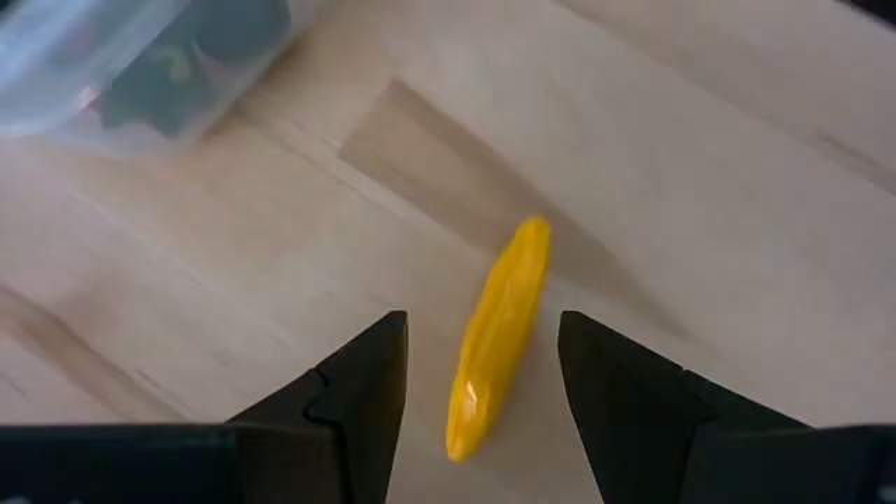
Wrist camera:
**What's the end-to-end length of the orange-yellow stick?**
68 mm

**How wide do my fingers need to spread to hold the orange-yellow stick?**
17 mm

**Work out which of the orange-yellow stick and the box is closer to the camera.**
the box

